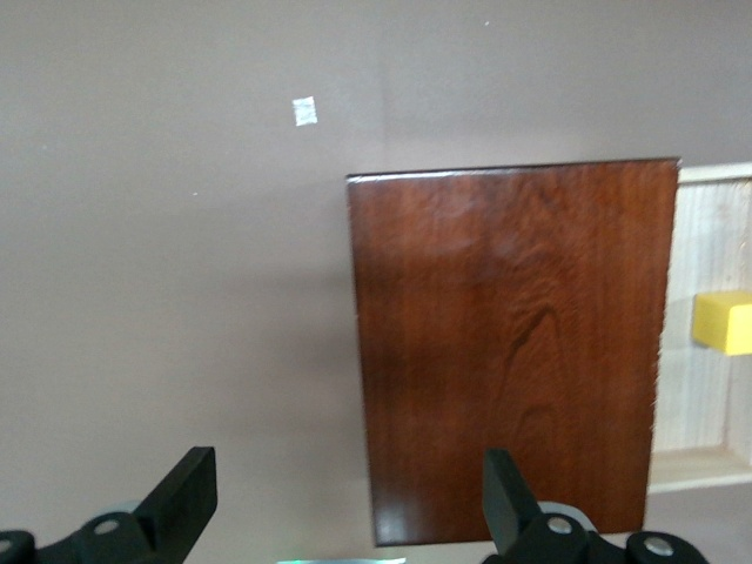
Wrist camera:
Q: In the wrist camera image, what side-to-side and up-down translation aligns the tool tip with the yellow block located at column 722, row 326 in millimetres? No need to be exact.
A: Right 339 mm; up 1 mm.
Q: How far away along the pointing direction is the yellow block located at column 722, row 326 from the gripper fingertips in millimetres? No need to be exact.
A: 272 mm.
